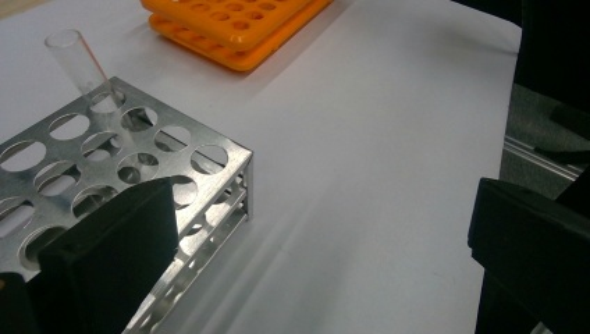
<question>I'd like to know the width of the tube. Report lengths in cm.</question>
<answer>1.5 cm</answer>
